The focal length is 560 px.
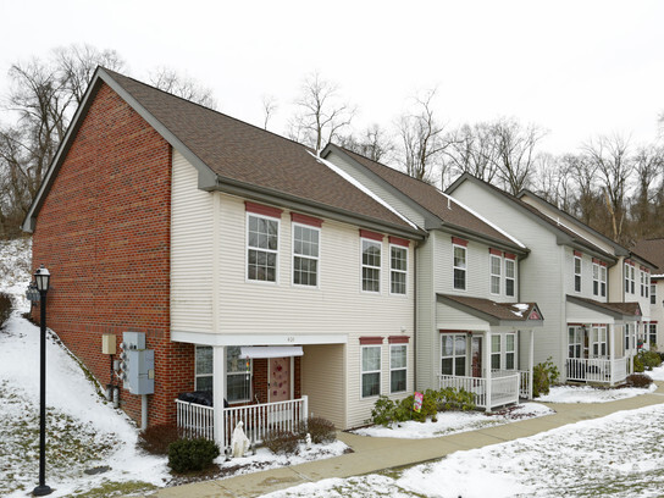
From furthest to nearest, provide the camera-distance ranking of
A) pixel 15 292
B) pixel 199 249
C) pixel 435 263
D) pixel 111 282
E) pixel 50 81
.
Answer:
1. pixel 50 81
2. pixel 15 292
3. pixel 435 263
4. pixel 111 282
5. pixel 199 249

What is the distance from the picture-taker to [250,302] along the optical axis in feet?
41.7

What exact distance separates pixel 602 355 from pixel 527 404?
11.7 metres

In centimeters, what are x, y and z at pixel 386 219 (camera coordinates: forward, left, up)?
(1702, -166, 91)

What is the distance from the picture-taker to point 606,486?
9.78 meters

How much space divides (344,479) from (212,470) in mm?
2578

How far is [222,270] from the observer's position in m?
12.1

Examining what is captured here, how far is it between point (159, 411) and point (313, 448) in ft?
11.7

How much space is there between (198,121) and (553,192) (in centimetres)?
5359

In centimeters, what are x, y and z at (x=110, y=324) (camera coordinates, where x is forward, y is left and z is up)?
(1464, 571, -194)

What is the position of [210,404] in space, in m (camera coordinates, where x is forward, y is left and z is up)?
(12.40, 2.66, -3.42)

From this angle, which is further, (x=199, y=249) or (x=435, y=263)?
(x=435, y=263)

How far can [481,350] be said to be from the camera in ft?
66.6

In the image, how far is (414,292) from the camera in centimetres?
1852

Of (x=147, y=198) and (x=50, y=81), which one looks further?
(x=50, y=81)

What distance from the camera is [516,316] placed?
18875 millimetres

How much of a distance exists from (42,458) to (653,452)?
40.8 ft

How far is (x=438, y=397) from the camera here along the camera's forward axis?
1712cm

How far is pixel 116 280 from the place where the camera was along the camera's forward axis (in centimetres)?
1445

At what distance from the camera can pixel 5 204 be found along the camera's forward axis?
38137mm

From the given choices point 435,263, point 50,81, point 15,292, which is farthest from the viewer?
point 50,81

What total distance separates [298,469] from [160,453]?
3009 mm

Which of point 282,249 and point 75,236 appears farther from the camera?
point 75,236
